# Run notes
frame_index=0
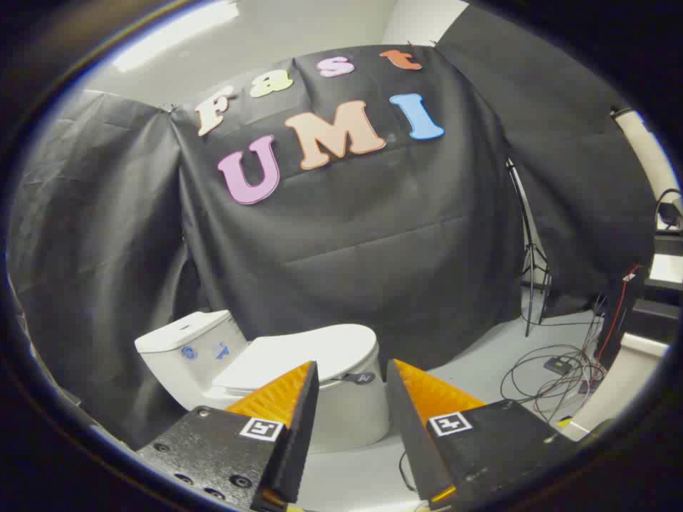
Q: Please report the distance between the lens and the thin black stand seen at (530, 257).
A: Its depth is about 789 millimeters.
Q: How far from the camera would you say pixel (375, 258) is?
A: About 814 millimeters.
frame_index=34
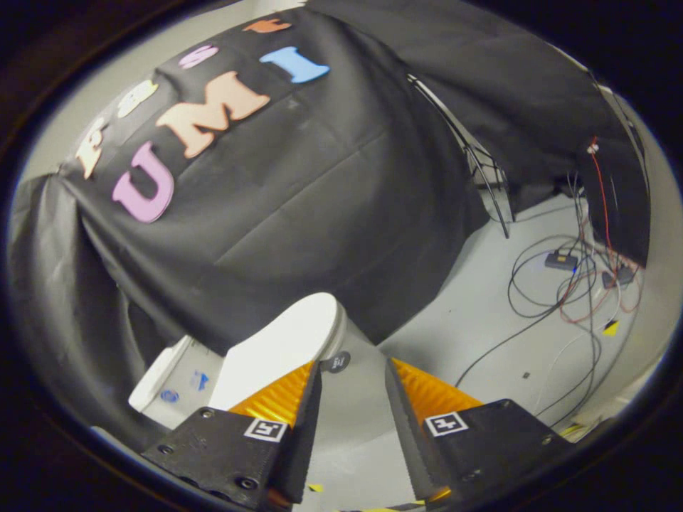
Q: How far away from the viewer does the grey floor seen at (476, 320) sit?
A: Estimated at 504 millimeters.
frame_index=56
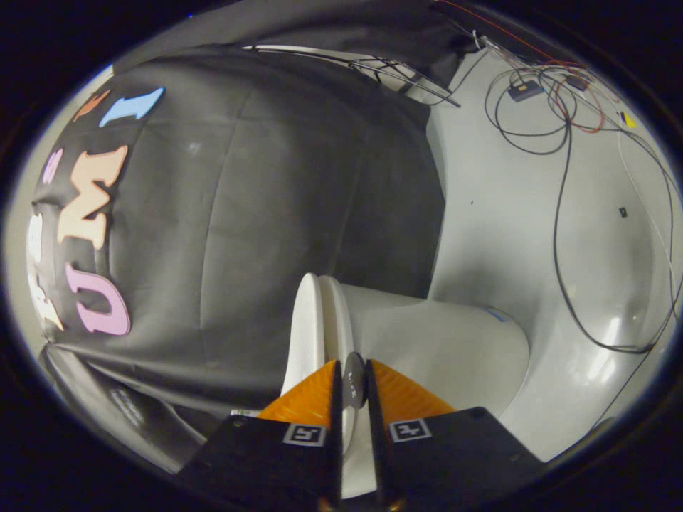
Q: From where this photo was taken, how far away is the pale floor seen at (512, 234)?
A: I'd estimate 316 millimeters.
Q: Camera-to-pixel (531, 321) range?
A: It's roughly 233 millimeters from the lens.
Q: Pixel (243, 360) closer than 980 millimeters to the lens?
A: yes
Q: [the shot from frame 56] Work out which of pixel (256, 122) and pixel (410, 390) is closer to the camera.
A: Pixel (410, 390) is the nearer one.
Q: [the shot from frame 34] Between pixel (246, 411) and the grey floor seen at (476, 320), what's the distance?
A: Roughly 595 millimeters.
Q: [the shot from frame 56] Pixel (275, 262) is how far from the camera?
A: Its depth is about 522 millimeters.
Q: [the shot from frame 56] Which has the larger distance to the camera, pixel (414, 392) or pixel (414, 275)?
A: Pixel (414, 275) is the farther one.
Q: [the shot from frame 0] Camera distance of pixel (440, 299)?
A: Pixel (440, 299) sits about 802 millimeters away.
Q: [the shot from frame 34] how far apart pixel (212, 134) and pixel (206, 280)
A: They're about 577 millimeters apart.
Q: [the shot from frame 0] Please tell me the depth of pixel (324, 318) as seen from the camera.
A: 852 millimeters from the camera.
